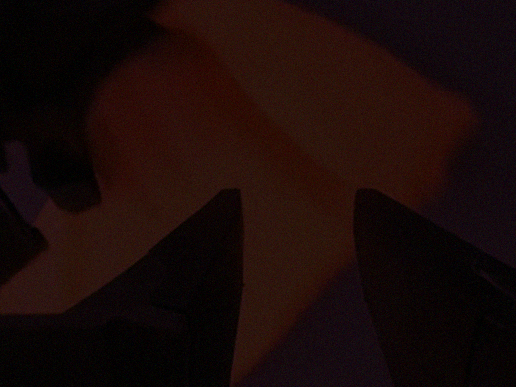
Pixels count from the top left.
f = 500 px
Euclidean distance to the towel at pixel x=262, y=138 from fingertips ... 8.1 cm
